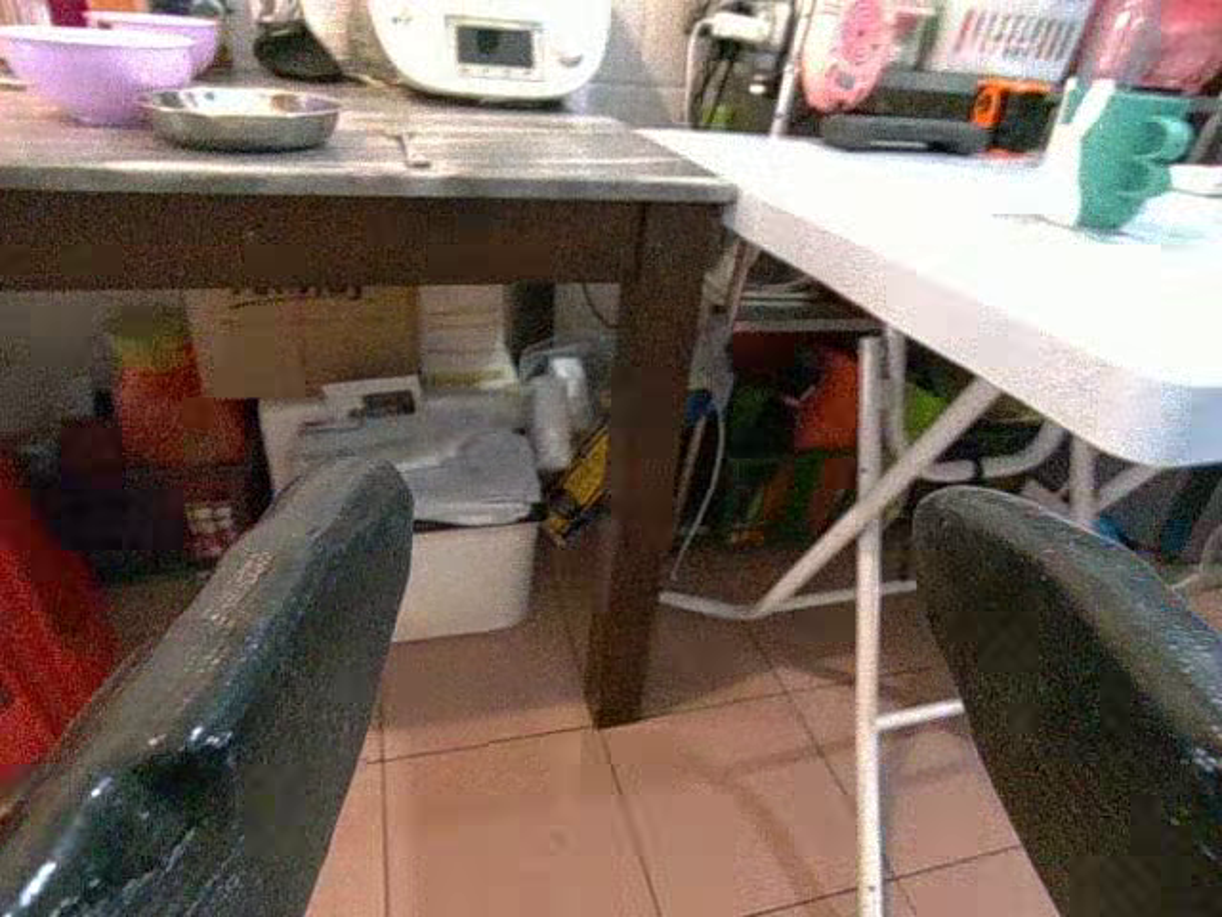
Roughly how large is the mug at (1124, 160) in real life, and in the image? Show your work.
Physical size ≈ 8.6 cm
Endpoints: (1049, 143), (1169, 171)
Size in pixels = √((1169 - 1049)² + (171 - 143)²) = 123 px
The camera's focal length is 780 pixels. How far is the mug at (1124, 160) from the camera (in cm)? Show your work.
Distance from the camera = focal length · physical size / size in pixels = 780 · 8.6 / 123 = 54.5 cm
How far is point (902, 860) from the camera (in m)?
0.902
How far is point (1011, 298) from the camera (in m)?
0.426
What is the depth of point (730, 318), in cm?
110.1
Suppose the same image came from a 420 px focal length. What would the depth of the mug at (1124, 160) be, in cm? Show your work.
Distance from the camera = focal length · physical size / size in pixels = 420 · 8.6 / 123 = 29.4 cm
